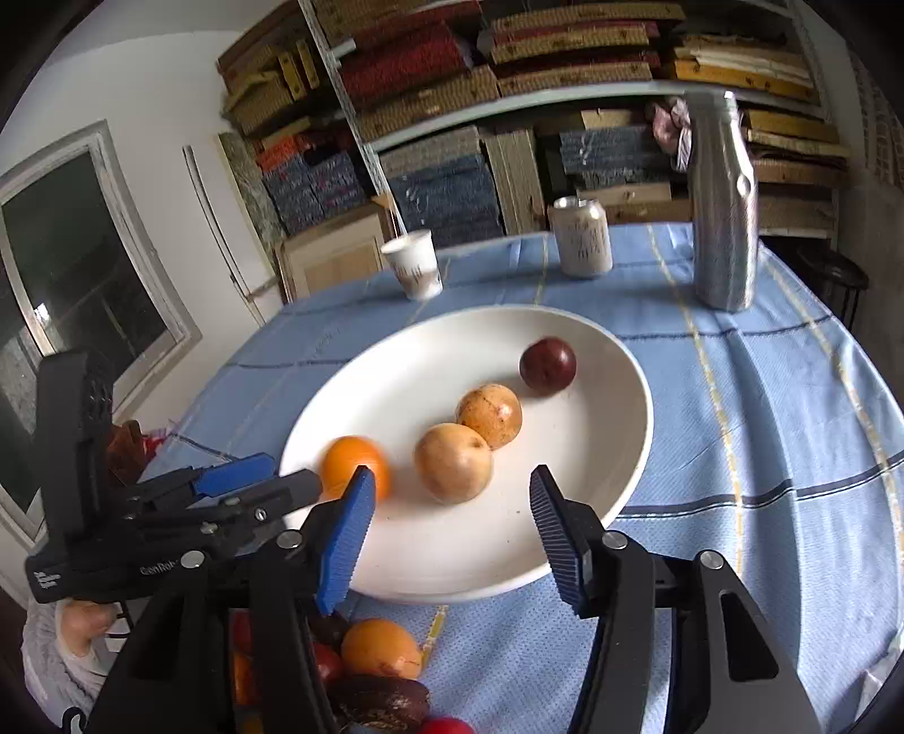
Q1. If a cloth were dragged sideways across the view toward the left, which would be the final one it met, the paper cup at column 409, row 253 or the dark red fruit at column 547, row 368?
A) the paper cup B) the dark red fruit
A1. A) the paper cup

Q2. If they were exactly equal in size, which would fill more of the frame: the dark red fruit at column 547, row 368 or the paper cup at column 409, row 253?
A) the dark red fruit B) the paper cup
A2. A) the dark red fruit

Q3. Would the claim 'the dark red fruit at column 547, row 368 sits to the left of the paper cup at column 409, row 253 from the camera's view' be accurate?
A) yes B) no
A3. B) no

